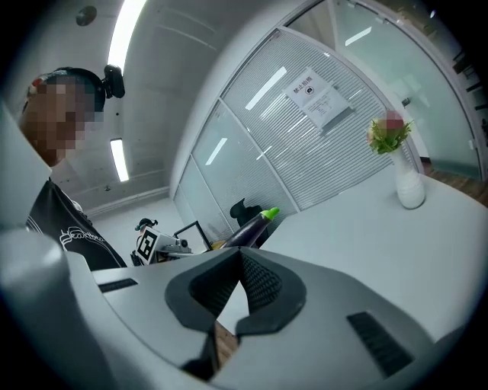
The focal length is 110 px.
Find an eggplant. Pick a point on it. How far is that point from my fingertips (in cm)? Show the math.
Where the fingertips would meet: pixel (235, 247), depth: about 10.7 cm
Eggplant: pixel (248, 230), depth: about 18.3 cm
Ahead = object depth - fingertip depth = 18.3 - 10.7 = 7.6 cm
Right of the fingertips: about 1.7 cm
Down from the fingertips: about 0.8 cm
Straight-line distance = sqrt(ahead^2 + right^2 + down^2) = sqrt(7.6^2 + 1.7^2 + 0.8^2) = 7.8 cm
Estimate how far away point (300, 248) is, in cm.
50.9
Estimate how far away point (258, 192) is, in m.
1.330
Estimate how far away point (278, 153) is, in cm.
105.6
